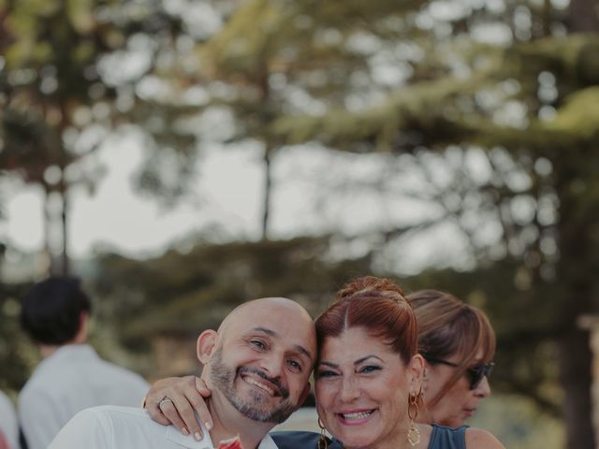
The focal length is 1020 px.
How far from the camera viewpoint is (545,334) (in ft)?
42.3

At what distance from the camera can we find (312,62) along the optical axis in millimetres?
17797

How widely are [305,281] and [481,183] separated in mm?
3091

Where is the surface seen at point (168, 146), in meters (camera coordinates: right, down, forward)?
(-2.49, -1.48, 19.38)

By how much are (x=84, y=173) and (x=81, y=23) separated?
3.33 m

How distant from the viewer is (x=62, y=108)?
18.4 meters

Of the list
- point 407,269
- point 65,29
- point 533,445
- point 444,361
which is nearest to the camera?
point 444,361

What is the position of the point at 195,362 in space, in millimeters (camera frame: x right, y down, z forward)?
(-1757, 2325, 17234)

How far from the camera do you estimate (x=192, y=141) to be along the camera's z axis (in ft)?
63.4

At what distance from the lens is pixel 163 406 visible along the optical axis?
109 inches

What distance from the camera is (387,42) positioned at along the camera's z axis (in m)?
15.1

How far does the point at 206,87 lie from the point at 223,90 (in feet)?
1.18

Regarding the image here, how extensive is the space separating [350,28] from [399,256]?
11.2ft

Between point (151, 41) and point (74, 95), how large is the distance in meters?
2.12

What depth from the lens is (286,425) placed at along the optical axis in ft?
13.1

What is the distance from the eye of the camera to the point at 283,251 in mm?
17219

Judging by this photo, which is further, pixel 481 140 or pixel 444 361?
pixel 481 140

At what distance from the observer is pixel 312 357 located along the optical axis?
284 centimetres

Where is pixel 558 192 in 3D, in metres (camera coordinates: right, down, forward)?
(3.20, -0.40, 12.66)

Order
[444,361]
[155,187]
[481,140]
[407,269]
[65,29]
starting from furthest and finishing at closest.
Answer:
[155,187] → [65,29] → [407,269] → [481,140] → [444,361]

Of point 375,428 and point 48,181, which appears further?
point 48,181

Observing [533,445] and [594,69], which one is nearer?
[594,69]

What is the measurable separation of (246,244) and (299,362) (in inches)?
587
